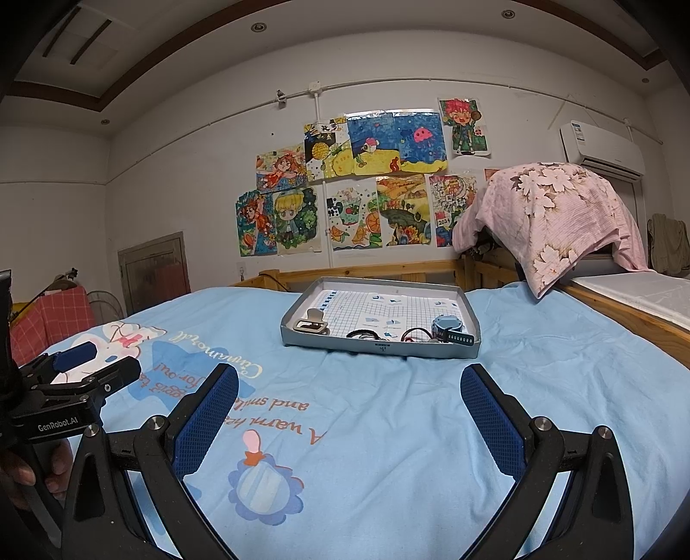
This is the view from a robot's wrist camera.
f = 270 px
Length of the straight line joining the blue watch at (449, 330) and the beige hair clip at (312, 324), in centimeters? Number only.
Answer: 24.9
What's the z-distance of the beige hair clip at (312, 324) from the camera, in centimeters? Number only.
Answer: 49.7
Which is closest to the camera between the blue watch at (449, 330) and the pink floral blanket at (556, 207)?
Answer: blue watch
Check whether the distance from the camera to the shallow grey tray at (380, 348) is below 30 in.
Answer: yep
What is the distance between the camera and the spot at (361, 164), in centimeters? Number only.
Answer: 128.0
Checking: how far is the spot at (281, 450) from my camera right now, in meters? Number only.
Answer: 0.218
